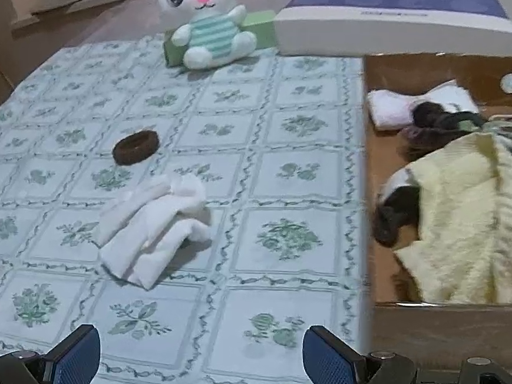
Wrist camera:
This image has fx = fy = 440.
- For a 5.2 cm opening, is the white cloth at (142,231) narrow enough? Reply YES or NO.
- NO
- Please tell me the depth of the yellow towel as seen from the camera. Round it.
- 24 cm
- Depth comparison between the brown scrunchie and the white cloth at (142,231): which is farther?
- the brown scrunchie
